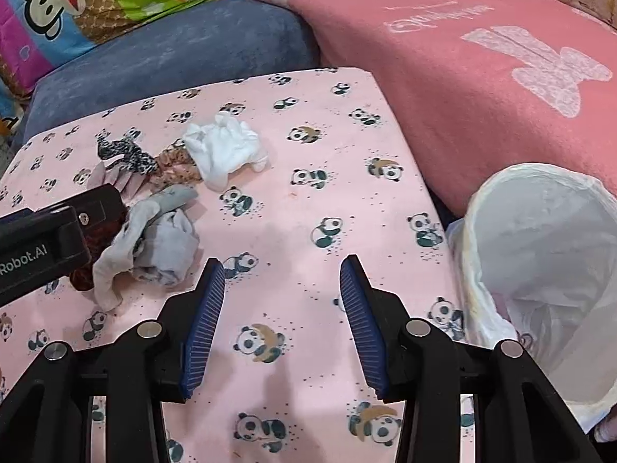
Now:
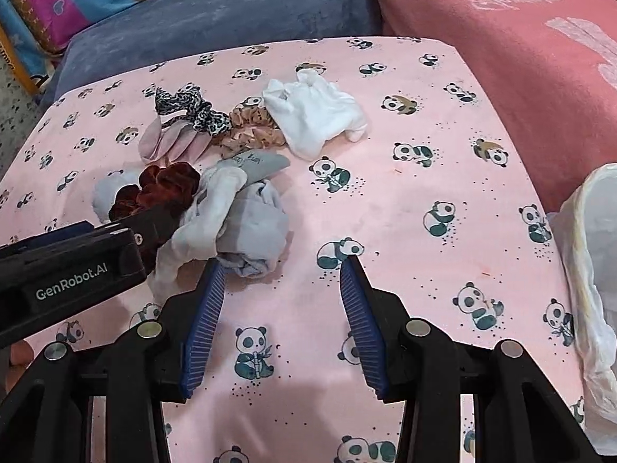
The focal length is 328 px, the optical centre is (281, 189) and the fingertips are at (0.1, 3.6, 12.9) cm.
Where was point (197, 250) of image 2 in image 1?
[118, 264]
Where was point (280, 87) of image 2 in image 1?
[197, 129]
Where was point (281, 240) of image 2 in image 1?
[188, 256]
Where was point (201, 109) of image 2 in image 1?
[133, 154]
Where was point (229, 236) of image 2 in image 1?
[146, 254]
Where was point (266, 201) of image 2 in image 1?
[175, 226]
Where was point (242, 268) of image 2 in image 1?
[159, 279]
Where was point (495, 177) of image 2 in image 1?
[386, 192]
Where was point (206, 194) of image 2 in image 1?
[129, 222]
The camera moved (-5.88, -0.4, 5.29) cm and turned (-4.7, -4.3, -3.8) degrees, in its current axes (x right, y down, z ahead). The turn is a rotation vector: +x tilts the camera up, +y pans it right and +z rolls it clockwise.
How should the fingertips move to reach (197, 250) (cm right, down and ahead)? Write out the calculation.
Same point in image 1: (118, 264)
Lens distortion: too large to triangulate
Estimated depth ≈ 16.9 cm
Right of the camera ≈ -4.5 cm
Down from the camera ≈ 3.2 cm
Offset = (right, down, depth) − fingertips = (-4.5, 3.2, 16.9) − (0.1, 3.6, 12.9) = (-4.6, -0.4, 4.0) cm
Between the fingers? no
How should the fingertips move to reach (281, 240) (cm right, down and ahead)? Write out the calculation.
Same point in image 1: (188, 256)
Lens distortion: too large to triangulate
Estimated depth ≈ 20.6 cm
Right of the camera = (x − centre x) × depth ÷ focal length = (281 − 281) × 20.6 ÷ 328 = 0.0 cm
Down from the camera = (y − centre y) × depth ÷ focal length = (240 − 189) × 20.6 ÷ 328 = 3.2 cm
Offset = (right, down, depth) − fingertips = (0.0, 3.2, 20.6) − (0.1, 3.6, 12.9) = (-0.1, -0.4, 7.7) cm
Between the fingers? no
